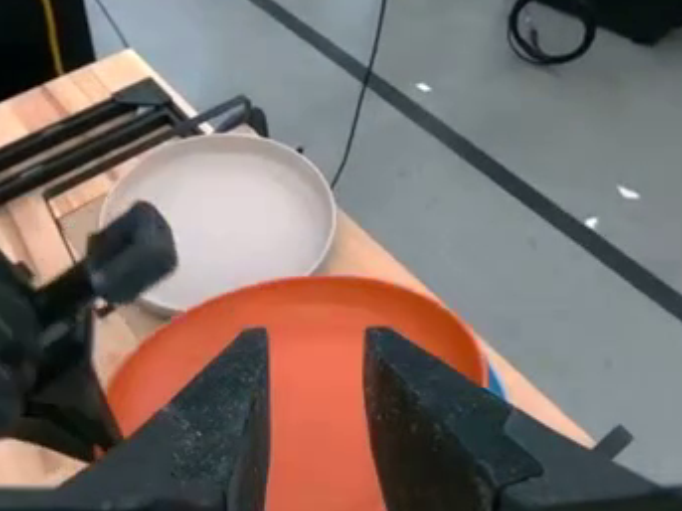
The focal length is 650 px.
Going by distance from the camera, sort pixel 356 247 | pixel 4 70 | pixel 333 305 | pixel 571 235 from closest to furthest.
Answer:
pixel 333 305, pixel 356 247, pixel 4 70, pixel 571 235

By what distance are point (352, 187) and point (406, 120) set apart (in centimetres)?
36.6

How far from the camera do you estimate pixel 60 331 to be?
28.1 cm

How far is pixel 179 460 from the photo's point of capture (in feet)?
0.204

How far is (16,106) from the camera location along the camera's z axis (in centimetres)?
83.4

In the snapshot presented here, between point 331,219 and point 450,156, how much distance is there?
5.334 ft

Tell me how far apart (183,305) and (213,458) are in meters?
0.427

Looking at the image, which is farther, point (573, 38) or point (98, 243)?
point (573, 38)

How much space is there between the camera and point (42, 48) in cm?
148.7

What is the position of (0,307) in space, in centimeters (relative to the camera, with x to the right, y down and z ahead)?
(-12.2, 1.9, 21.9)

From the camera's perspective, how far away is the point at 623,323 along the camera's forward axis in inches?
67.10

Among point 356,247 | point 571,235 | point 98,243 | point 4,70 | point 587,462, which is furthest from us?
point 571,235

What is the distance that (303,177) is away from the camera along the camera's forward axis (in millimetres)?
539

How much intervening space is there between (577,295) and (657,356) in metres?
0.228

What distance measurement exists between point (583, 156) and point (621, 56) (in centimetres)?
58.5

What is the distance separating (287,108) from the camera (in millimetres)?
2181

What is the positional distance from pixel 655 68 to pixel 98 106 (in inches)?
84.86

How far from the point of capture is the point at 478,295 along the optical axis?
173.6cm

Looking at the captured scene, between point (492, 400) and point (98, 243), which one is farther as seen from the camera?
point (98, 243)

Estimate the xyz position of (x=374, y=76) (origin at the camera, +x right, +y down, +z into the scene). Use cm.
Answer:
(11.4, -63.7, 231.0)

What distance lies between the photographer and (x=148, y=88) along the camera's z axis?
83.5cm

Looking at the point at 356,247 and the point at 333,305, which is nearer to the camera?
the point at 333,305

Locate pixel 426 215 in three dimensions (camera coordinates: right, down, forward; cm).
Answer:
(24.0, -11.6, 190.6)
